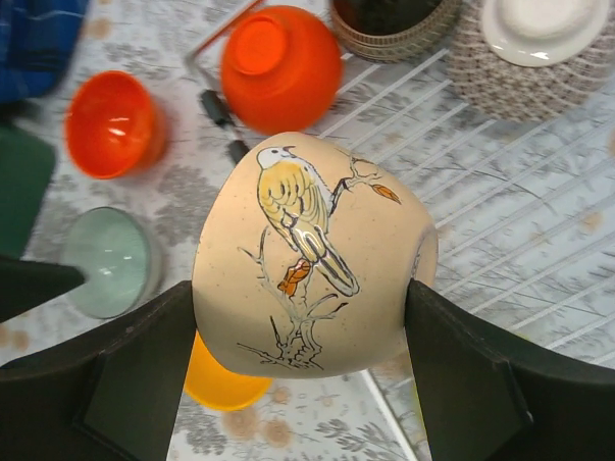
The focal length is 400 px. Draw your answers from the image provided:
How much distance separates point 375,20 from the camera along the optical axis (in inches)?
11.83

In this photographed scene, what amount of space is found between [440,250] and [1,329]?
55.1cm

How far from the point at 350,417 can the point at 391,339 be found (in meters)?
0.27

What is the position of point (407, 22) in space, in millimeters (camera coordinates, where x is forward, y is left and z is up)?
(298, -74, 154)

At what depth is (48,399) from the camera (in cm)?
6.0

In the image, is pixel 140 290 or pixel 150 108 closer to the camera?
pixel 150 108

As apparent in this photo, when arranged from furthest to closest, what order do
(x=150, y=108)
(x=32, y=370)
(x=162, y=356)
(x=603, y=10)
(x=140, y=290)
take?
(x=140, y=290) > (x=150, y=108) > (x=603, y=10) > (x=162, y=356) > (x=32, y=370)

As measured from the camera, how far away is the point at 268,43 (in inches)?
12.07

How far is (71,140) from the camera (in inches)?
16.50

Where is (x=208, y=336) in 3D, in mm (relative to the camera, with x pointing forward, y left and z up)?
(142, 35, -38)

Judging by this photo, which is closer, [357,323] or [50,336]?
[357,323]

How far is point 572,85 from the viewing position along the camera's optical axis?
0.27 m

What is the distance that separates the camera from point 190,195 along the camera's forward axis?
1.432ft

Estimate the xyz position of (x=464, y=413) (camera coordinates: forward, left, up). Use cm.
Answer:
(9.1, -3.6, -4.2)

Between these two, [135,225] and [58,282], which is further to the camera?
[135,225]

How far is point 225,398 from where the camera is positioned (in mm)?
355

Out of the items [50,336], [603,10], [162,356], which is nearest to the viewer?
[162,356]

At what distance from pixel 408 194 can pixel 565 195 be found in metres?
0.25

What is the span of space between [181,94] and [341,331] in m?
0.39

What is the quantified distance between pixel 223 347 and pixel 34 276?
192 millimetres

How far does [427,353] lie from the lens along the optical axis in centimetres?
11.8

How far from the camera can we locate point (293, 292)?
133 millimetres

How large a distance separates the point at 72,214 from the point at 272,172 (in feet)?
1.44
